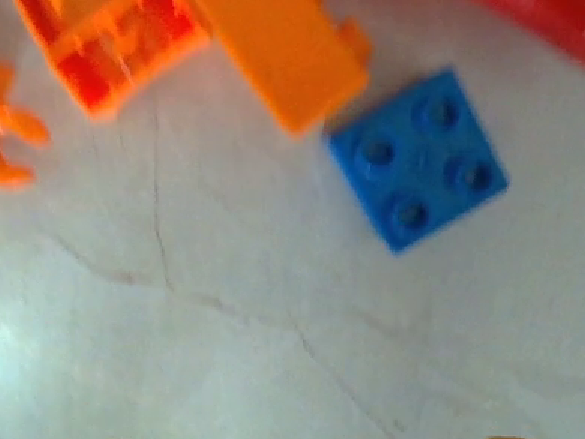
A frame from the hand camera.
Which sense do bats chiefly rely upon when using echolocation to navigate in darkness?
Bats chiefly rely upon their hearing when they echolocate.
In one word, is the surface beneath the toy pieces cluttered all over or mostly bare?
Bare
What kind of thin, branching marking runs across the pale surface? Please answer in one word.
Cracks
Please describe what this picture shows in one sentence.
The picture shows a blue toy brick with four studs beside several orange and red plastic pieces on a pale grey surface.
The flat blue lego at (417, 161) or point (468, 399): which one is farther away from the camera?
point (468, 399)
